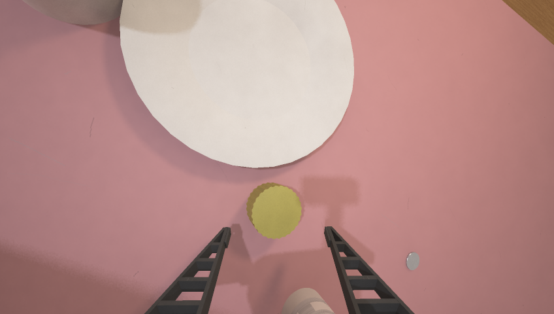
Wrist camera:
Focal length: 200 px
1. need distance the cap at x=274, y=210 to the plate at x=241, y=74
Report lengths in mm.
From the cap at x=274, y=210 to the plate at x=241, y=74 it is 123 mm.
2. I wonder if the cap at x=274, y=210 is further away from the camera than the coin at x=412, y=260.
No
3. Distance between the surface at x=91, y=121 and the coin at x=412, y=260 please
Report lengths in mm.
The distance of the surface at x=91, y=121 from the coin at x=412, y=260 is about 357 mm.
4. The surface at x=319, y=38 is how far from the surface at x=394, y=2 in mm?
From the surface at x=394, y=2 to the surface at x=319, y=38 it is 133 mm.
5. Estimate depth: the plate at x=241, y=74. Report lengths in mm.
Measured from the camera, the plate at x=241, y=74 is 178 mm away.
